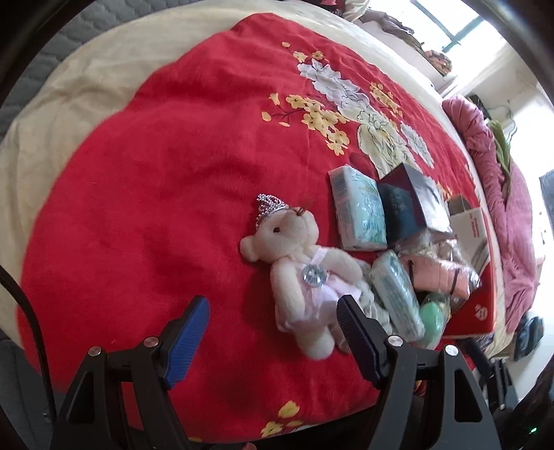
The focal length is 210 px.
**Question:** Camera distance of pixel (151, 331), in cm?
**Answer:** Estimated at 10.8 cm.

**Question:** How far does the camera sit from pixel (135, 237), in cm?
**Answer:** The camera is 11.9 cm from pixel (135, 237).

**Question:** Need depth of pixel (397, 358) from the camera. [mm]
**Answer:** 62 mm.

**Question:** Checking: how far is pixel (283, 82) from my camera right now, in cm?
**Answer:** 22.1 cm, roughly.

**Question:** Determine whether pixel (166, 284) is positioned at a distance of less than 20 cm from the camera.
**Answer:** Yes

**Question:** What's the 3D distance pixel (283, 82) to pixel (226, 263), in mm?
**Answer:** I get 241 mm.

